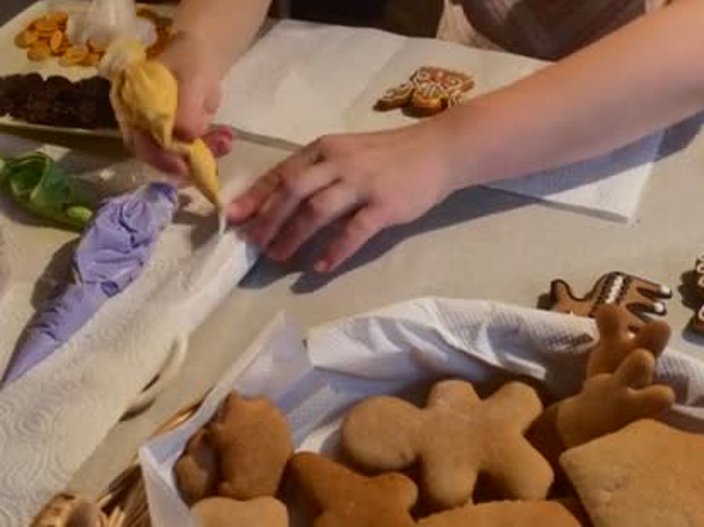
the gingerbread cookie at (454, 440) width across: 0.3 ft
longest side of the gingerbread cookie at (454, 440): 0.4 ft
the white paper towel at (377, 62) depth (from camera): 4.5 ft
